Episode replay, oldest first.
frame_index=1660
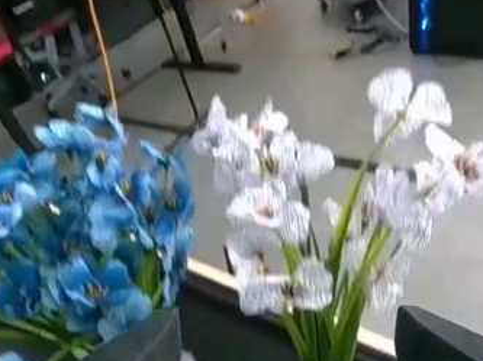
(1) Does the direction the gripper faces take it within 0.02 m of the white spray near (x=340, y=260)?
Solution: No
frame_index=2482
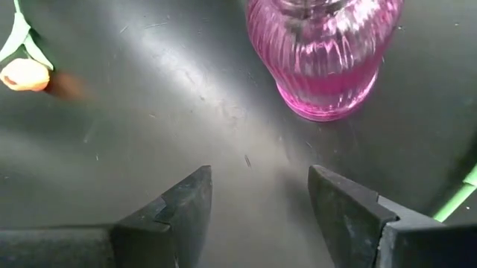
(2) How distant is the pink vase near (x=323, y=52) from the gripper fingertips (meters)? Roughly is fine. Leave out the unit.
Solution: 0.06
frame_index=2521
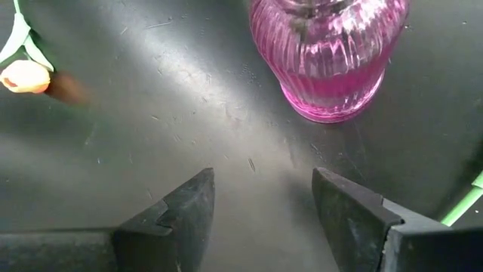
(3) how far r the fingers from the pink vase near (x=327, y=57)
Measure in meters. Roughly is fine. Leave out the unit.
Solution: 0.05
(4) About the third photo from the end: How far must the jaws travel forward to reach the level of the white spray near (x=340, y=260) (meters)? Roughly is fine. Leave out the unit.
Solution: 0.10
